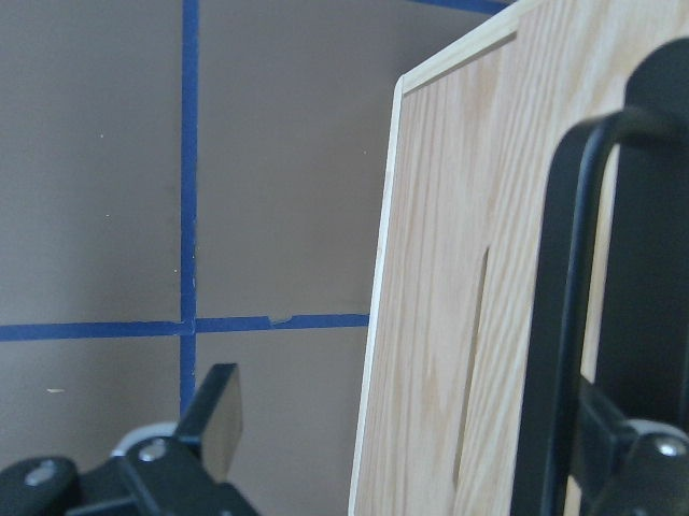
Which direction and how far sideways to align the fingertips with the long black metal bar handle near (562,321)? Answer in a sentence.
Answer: The left/right gap between the gripper fingers and the long black metal bar handle near (562,321) measures 0.040 meters right.
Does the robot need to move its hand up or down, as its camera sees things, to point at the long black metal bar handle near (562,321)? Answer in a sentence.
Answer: To point straight at the long black metal bar handle near (562,321), the robot's hand shifts in its camera picture up.
